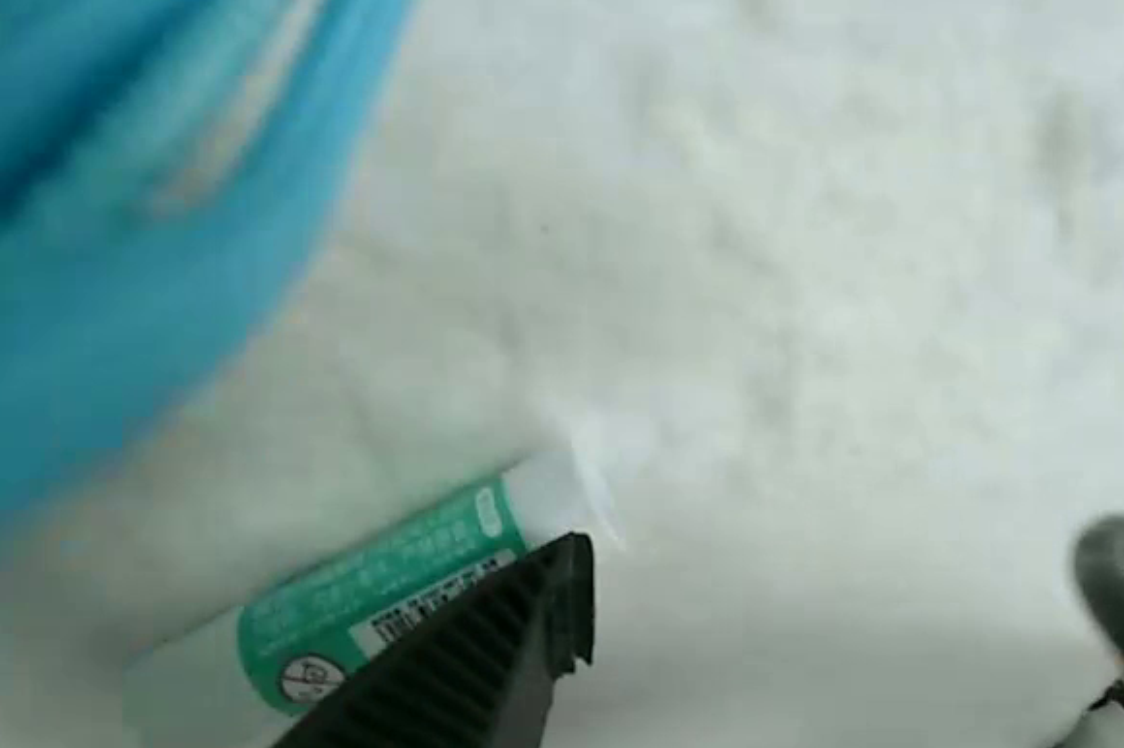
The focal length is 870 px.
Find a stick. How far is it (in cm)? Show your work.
Pixel: (367, 584)
Edge pixels: (139, 729), (579, 496)
Size in the image = √((579 - 139)² + (729 - 496)²) = 498 px
Real size ≈ 8.3 cm
Distance = focal length · real size / size in the image = 870 · 8.3 / 498 = 14.5 cm
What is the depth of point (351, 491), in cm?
14.1
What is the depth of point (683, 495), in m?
0.158
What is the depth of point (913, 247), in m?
0.139
